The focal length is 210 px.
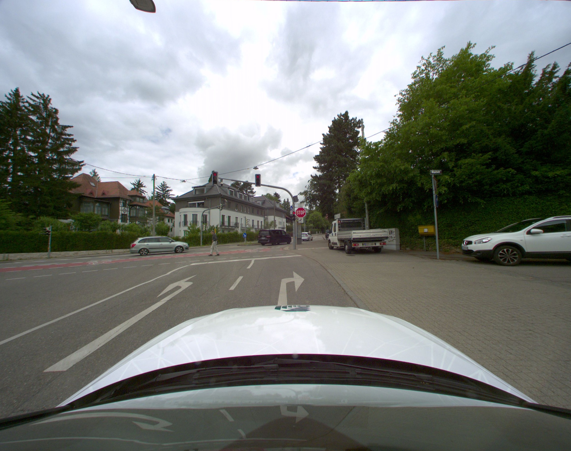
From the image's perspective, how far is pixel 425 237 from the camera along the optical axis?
12504mm

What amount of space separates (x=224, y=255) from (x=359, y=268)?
9.04 m

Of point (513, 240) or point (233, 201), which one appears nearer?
point (513, 240)

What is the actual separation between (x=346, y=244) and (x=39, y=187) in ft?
140

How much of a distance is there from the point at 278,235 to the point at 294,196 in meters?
8.67

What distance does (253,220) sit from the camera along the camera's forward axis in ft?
188

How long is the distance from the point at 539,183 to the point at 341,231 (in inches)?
344

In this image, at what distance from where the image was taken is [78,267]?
436 inches

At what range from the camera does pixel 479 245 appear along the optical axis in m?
7.62

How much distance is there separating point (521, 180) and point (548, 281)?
6.47 m

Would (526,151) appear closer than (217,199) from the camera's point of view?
Yes

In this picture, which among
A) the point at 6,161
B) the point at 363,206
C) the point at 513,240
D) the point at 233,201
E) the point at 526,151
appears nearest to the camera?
the point at 513,240

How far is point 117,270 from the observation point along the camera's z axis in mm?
9351

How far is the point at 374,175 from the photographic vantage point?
12498 mm

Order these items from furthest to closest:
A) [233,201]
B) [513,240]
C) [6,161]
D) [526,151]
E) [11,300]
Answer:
[233,201]
[6,161]
[526,151]
[513,240]
[11,300]

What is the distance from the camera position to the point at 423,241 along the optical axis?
12.6 metres

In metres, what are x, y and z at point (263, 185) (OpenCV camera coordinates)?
(-2.15, -3.17, 17.57)

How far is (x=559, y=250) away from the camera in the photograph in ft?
22.1

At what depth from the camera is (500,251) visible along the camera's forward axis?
7288 mm

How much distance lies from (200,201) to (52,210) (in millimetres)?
21594

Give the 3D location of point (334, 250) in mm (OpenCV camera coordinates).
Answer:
(3217, 1818, 15236)

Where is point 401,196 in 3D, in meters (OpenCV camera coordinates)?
(6.50, -1.61, 12.41)
